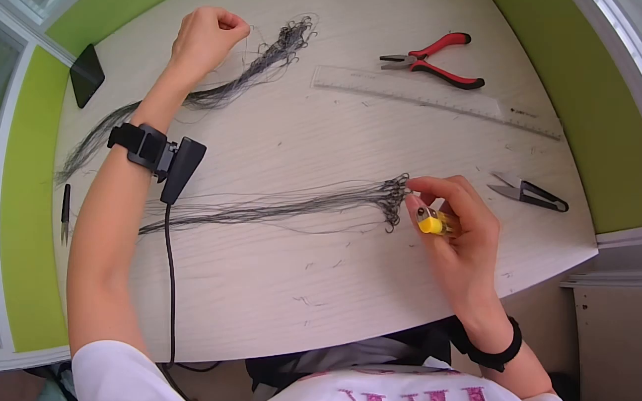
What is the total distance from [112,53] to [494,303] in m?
0.696

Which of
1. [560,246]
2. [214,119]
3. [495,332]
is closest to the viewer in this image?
[495,332]

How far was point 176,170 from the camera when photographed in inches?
11.17

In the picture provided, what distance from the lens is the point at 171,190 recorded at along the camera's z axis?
28.6 cm

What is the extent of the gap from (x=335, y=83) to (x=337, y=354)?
365 millimetres

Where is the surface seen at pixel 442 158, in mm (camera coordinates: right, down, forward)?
(126, -44, 299)

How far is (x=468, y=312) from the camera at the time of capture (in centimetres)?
22.2

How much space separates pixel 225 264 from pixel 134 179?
0.135 metres

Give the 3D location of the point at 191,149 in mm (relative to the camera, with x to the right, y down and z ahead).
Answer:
(-133, -52, 290)

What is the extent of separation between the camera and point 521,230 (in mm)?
266

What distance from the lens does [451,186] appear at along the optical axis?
227mm

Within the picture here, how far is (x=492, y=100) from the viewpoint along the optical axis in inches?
11.65

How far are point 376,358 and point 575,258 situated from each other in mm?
291

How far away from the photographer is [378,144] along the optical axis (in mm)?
313

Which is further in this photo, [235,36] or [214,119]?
[214,119]

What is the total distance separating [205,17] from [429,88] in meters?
0.258

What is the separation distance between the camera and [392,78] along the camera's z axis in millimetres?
319

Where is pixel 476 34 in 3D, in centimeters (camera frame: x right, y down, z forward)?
(19.5, -21.7, 31.4)

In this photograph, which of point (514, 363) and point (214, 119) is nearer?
point (514, 363)

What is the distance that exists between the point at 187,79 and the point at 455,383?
0.384 m

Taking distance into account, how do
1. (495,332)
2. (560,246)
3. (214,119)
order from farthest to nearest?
(214,119) → (560,246) → (495,332)

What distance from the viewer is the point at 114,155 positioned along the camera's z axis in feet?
0.759
